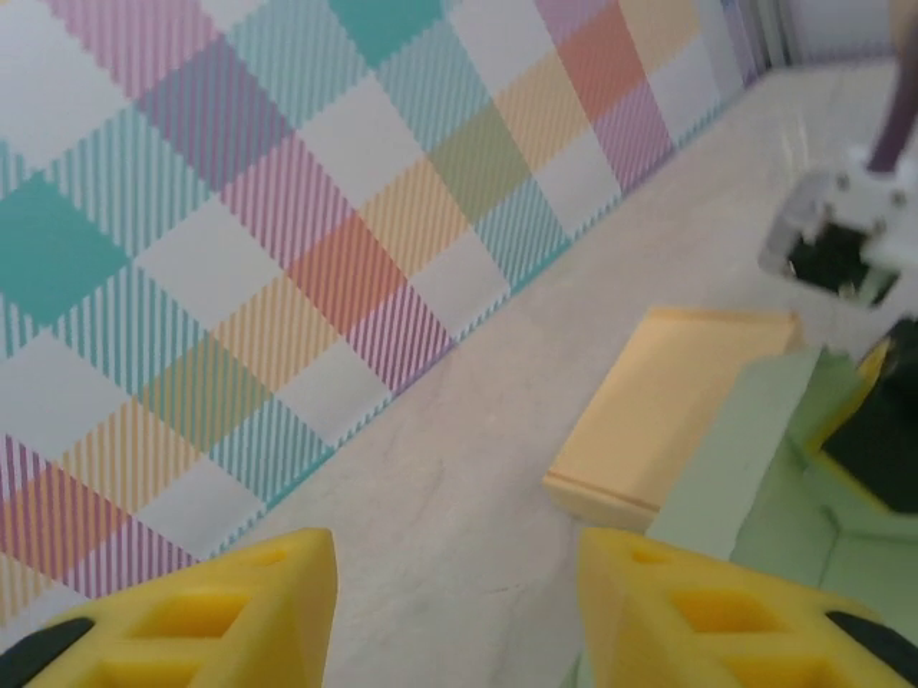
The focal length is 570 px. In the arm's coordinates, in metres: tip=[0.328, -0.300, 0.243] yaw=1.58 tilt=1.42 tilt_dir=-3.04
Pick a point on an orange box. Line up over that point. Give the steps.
Orange box: pixel (674, 402)
Going straight down, the gripper lands: below the picture
Gap right in the picture: about 0.035 m
Gap up in the picture: about 0.196 m
Picture right, in the arm's axes = (cos(yaw), sin(yaw)) = (cos(1.58), sin(1.58)) = (-0.009, 1.000)
Picture up, in the arm's axes = (-sin(yaw), cos(yaw)) = (-1.000, -0.009)
Move = gap right * picture right + gap up * picture up = 0.035 * (-0.009, 1.000) + 0.196 * (-1.000, -0.009) = (-0.196, 0.033) m
Target = tip + move = (0.328, -0.300) + (-0.196, 0.033) = (0.132, -0.267) m
Distance to move = sqrt((-0.196)^2 + 0.033^2) = 0.199 m
Lined up before moving (within 0.02 m)? 0.199 >= 0.02, so no
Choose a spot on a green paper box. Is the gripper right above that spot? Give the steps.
Green paper box: pixel (768, 459)
Going straight down, the gripper lands: below the picture
Gap right in the picture: about 0.057 m
Gap up in the picture: about 0.080 m
Picture right, in the arm's axes = (cos(yaw), sin(yaw)) = (cos(1.58), sin(1.58)) = (-0.009, 1.000)
Picture up, in the arm's axes = (-sin(yaw), cos(yaw)) = (-1.000, -0.009)
Move = gap right * picture right + gap up * picture up = 0.057 * (-0.009, 1.000) + 0.080 * (-1.000, -0.009) = (-0.081, 0.056) m
Target = tip + move = (0.328, -0.300) + (-0.081, 0.056) = (0.247, -0.244) m
Distance to move = sqrt((-0.081)^2 + 0.056^2) = 0.098 m
Lined up (within 0.02 m)? 0.098 >= 0.02, so no
